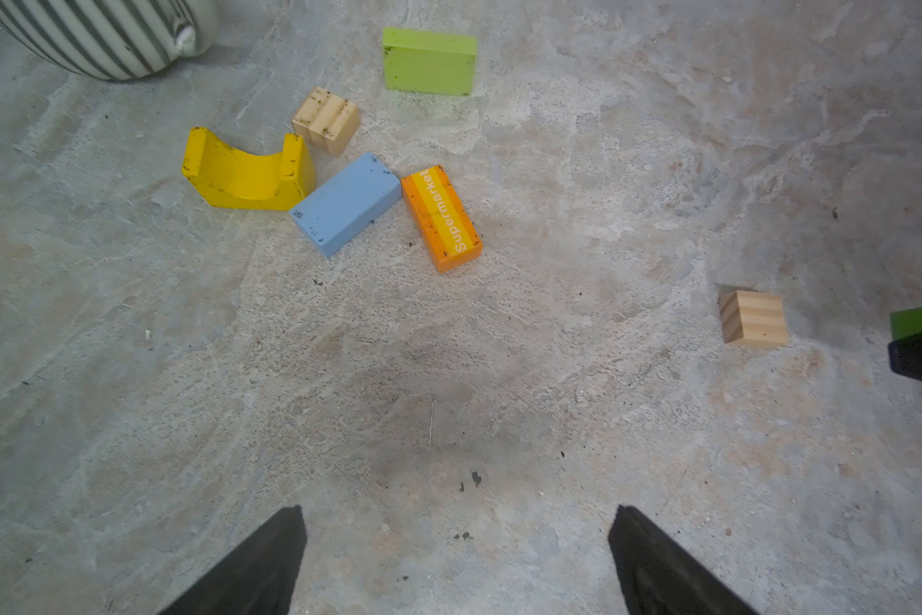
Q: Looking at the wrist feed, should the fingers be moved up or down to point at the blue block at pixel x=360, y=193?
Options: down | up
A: up
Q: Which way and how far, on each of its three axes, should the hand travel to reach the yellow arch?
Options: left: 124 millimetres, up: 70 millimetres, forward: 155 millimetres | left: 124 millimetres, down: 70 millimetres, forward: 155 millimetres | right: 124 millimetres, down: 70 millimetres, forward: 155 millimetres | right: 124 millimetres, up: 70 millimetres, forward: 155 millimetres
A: left: 124 millimetres, up: 70 millimetres, forward: 155 millimetres
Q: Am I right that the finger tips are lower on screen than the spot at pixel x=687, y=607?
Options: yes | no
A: no
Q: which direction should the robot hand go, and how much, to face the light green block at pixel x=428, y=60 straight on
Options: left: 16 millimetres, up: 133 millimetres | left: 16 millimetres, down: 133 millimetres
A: left: 16 millimetres, up: 133 millimetres
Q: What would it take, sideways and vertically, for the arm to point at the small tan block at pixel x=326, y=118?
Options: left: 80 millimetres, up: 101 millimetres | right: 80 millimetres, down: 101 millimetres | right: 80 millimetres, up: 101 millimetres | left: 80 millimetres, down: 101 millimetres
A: left: 80 millimetres, up: 101 millimetres
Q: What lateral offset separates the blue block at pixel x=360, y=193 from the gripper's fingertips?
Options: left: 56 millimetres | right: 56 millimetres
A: left: 56 millimetres
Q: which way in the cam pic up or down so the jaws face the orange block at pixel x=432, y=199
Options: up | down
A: up
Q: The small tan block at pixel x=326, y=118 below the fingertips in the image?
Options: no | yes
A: no
